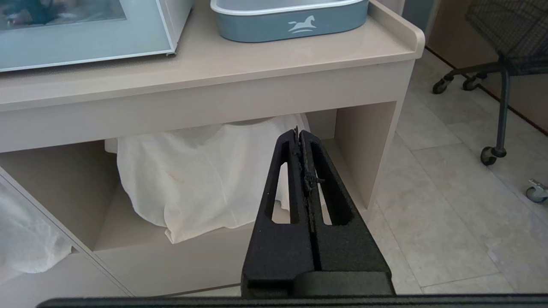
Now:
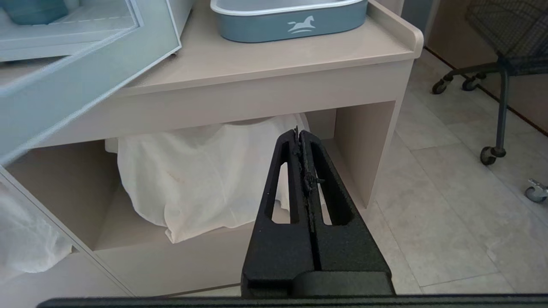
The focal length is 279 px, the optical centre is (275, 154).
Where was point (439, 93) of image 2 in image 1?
[439, 93]
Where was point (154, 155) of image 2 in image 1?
[154, 155]
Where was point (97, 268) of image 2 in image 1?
[97, 269]
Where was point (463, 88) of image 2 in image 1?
[463, 88]
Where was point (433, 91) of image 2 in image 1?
[433, 91]
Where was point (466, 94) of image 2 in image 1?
[467, 94]
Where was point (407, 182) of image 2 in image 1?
[408, 182]
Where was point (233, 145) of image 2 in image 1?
[234, 145]
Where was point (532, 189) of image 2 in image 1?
[533, 189]
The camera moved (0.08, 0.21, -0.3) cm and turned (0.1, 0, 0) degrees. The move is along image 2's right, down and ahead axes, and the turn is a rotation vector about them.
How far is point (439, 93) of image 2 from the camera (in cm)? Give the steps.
In image 1: (439, 93)
Lens distortion: small
Without the rotation = (439, 93) rotated by (-0.1, 0, 0) degrees = (439, 94)
Disparity in y = 94 − 93 = 1 px, too small to triangulate
Depth ≈ 188.4 cm
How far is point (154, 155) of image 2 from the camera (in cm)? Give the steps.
In image 1: (154, 155)
Lens distortion: small
Without the rotation = (154, 155) rotated by (-0.1, 0, 0) degrees = (154, 155)
Disparity in x = 154 − 154 = 0 px, too small to triangulate
Depth ≈ 70.3 cm
